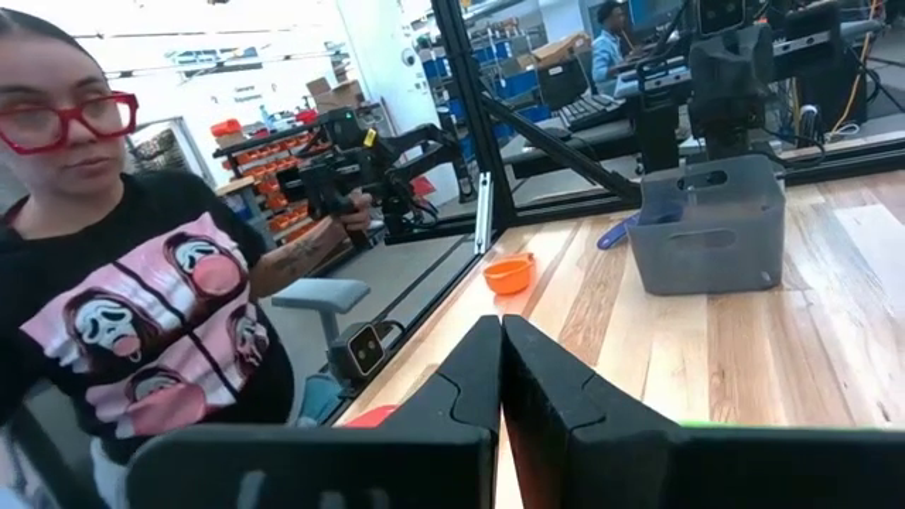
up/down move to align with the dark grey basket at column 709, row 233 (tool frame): down by 0.076 metres
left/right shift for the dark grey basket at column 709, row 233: right by 0.221 metres
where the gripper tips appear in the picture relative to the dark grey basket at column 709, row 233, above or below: below
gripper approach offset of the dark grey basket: 0.307 metres
